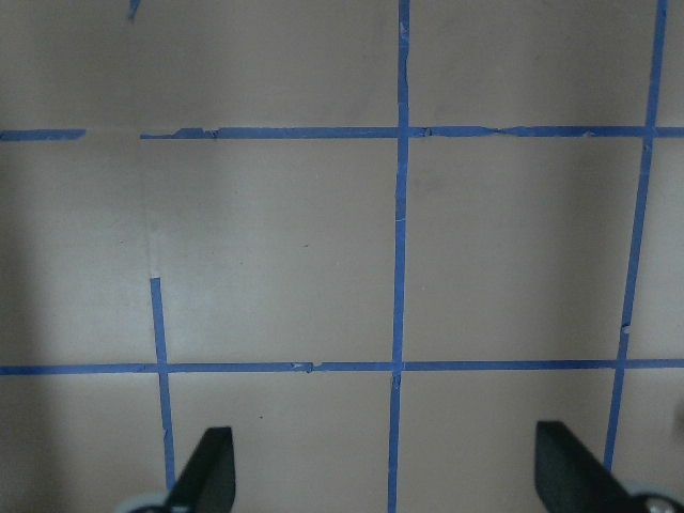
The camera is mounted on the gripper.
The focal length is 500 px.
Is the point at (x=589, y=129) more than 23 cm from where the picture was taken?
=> yep
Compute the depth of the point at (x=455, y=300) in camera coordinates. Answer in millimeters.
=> approximately 510 mm
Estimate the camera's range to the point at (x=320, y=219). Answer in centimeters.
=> approximately 48.8 cm
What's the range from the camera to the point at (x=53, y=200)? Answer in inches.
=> approximately 18.9 in
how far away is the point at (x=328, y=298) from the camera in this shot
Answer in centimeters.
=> approximately 50.7 cm
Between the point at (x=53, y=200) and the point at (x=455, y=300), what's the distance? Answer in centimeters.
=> approximately 41.0 cm
